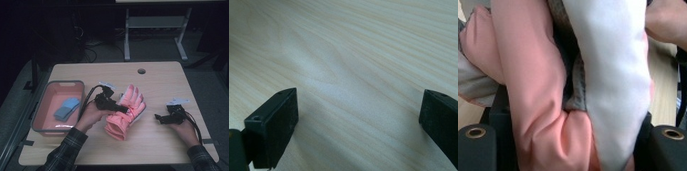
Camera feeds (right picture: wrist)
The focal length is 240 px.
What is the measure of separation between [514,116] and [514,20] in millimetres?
30

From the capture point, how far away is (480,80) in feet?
0.30

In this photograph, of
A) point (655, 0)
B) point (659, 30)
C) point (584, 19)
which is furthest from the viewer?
point (659, 30)

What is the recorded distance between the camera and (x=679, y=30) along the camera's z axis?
307mm

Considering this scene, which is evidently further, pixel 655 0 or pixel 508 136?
pixel 655 0

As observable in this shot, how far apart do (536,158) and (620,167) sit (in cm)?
2.5

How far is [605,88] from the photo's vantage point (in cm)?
7.0

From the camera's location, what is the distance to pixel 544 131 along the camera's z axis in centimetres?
7.0

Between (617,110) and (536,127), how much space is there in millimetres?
24

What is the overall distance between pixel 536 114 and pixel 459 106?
0.13m

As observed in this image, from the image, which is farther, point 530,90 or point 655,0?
point 655,0

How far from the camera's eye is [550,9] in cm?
7.4

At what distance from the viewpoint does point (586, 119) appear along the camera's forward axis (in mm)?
72

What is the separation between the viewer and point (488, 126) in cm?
7.3

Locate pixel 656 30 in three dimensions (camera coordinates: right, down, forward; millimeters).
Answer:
(99, -66, 302)

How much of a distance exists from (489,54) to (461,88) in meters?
0.02

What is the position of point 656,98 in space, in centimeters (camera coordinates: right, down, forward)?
(10.9, 1.7, 33.8)

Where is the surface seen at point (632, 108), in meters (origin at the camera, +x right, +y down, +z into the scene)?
(0.017, 0.007, 0.072)

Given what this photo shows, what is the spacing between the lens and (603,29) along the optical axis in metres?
0.06

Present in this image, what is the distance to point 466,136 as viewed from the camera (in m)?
0.07

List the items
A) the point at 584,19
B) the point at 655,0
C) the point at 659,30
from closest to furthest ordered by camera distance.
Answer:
the point at 584,19
the point at 655,0
the point at 659,30
